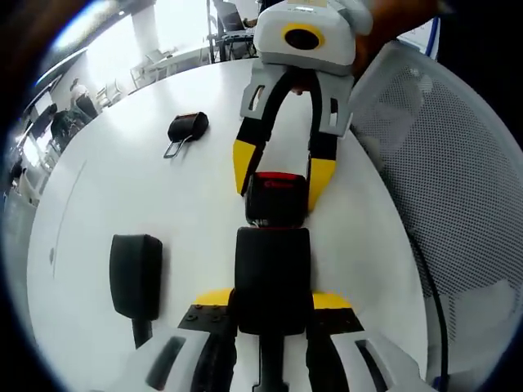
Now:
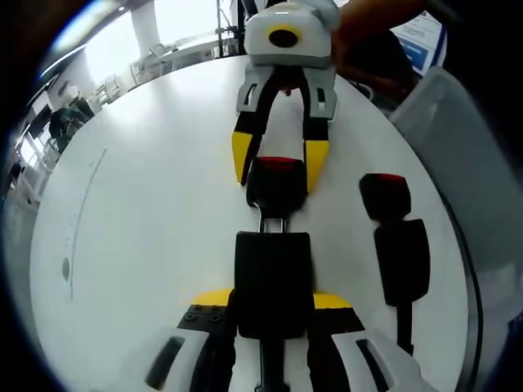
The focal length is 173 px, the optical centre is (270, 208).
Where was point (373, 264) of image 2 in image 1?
hidden
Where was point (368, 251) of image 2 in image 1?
hidden
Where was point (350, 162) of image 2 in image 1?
hidden
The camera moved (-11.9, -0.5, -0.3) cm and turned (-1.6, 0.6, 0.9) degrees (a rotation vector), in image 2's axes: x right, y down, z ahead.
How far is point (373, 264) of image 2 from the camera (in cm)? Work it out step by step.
In image 1: hidden, so can't triangulate
Depth ≈ 13.5 cm
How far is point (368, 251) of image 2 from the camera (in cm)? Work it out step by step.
In image 1: hidden, so can't triangulate
Depth ≈ 14.0 cm
